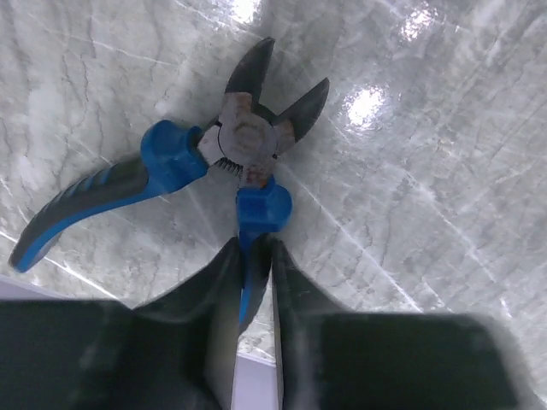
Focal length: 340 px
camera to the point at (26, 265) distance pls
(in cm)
15.4 cm
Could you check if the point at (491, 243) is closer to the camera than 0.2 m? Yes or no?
yes
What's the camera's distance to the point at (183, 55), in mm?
105 mm
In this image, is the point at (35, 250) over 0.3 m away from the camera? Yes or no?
no
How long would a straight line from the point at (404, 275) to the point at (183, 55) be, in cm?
13.3 cm
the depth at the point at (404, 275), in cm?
15.8 cm
